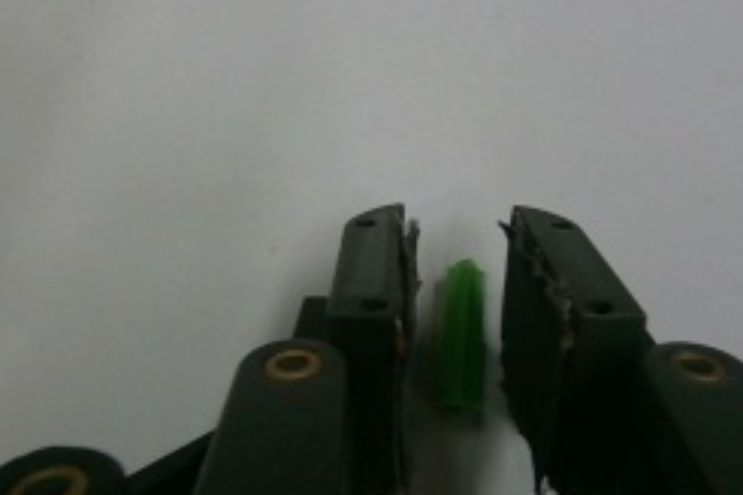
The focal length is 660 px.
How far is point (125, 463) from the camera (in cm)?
9.9
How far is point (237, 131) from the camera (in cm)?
12.4
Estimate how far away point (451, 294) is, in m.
0.108
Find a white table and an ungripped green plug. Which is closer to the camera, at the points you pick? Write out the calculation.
White table: pixel (58, 73), depth ≈ 12.4 cm
Ungripped green plug: pixel (457, 333), depth ≈ 10.2 cm
Depths: 10.2 < 12.4
Closer: ungripped green plug
